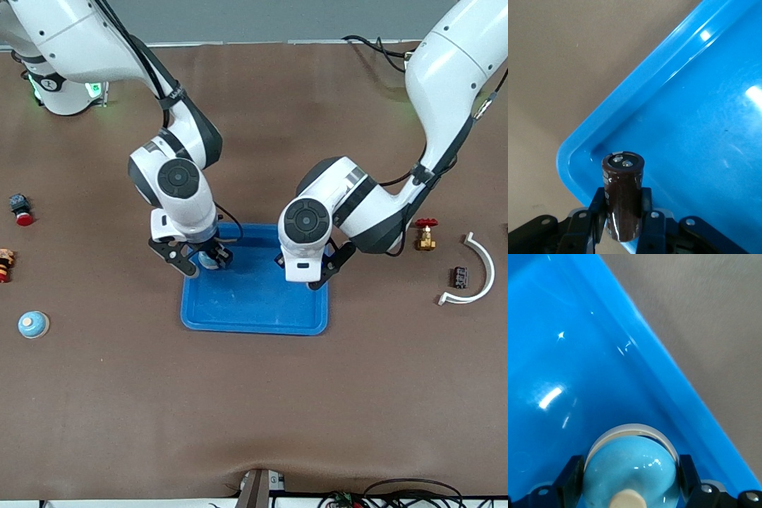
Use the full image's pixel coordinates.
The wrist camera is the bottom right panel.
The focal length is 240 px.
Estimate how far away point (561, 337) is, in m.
0.171
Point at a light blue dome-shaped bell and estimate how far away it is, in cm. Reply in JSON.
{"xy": [631, 479], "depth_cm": 12.4}
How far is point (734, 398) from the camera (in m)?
0.179
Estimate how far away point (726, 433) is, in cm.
18.2
